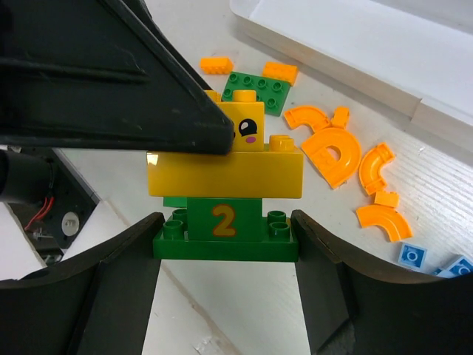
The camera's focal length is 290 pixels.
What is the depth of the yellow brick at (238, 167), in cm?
11.6
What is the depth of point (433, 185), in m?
0.221
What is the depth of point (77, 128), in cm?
9.7
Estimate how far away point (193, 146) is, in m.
0.101
